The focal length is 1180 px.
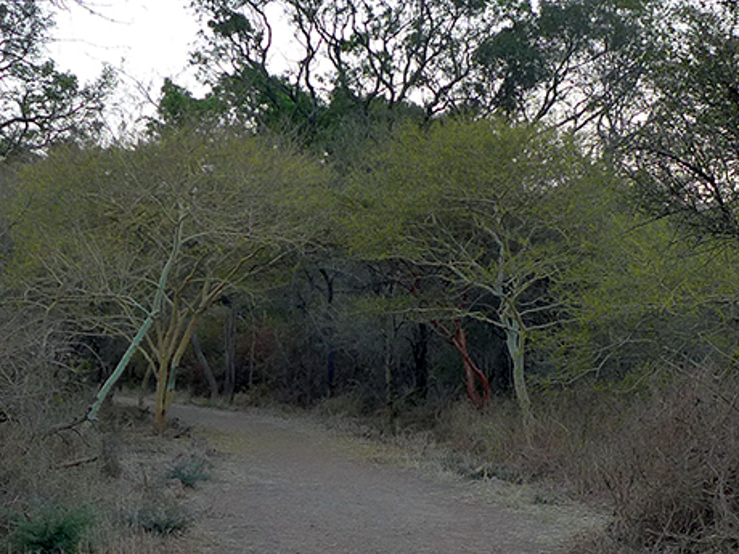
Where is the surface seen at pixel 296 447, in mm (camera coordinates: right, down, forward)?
(-1416, 3328, 22663)

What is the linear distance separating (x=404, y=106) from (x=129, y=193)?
55.5ft

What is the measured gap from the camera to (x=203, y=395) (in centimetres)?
3948

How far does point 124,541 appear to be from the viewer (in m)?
9.33

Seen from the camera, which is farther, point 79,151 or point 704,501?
point 79,151

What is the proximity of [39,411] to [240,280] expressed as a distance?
1321cm

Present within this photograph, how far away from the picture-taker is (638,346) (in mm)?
19044

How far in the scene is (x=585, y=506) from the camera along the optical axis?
12.8 metres

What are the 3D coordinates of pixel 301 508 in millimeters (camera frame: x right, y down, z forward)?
(-781, 2664, 13342)

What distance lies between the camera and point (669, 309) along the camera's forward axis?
696 inches

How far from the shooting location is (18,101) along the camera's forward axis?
1109cm

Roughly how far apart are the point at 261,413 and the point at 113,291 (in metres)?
15.2

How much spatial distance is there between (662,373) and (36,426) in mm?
9792

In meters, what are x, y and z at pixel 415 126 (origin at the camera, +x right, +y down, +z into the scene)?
(0.98, -3.20, 25.49)

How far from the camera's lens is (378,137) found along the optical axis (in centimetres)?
2910

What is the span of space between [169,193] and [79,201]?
1552 millimetres

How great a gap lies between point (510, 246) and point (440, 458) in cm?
444

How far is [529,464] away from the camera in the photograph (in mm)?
16365

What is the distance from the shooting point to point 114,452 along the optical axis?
53.6 feet
